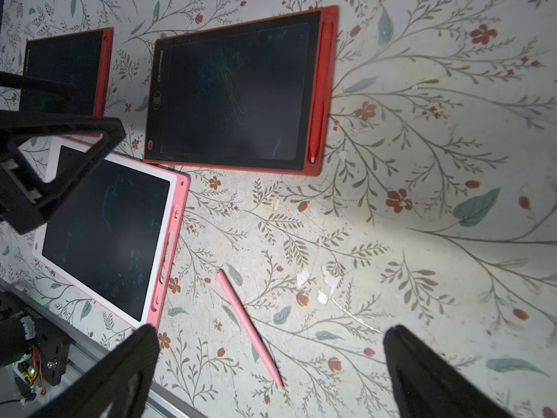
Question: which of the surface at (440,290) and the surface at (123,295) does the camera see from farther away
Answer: the surface at (123,295)

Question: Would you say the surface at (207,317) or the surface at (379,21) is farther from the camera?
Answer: the surface at (207,317)

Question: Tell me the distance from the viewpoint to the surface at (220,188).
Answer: 25.2 centimetres

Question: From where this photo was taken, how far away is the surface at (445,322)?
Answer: 17.9 centimetres

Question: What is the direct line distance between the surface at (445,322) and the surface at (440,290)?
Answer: 2.2 centimetres

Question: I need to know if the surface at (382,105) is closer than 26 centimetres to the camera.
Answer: yes

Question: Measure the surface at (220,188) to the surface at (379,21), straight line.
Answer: 20.4 centimetres

